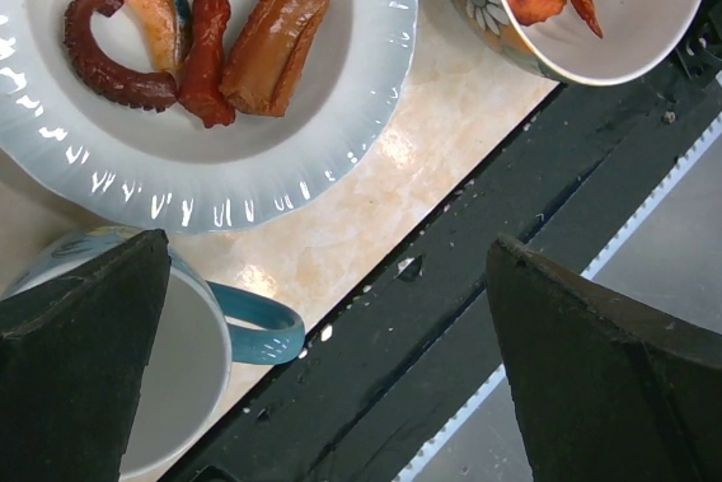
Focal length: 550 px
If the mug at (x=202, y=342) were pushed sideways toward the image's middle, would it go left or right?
right
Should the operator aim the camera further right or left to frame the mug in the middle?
left
